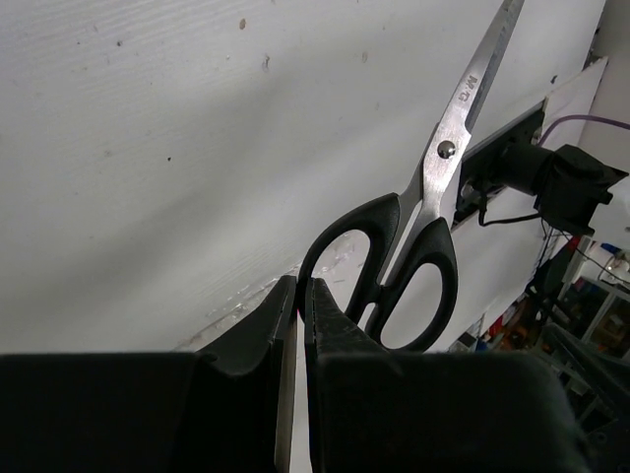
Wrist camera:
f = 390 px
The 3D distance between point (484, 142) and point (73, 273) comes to 46.6 cm.
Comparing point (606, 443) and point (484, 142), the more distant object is point (484, 142).
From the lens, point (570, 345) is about 15.2 cm away.
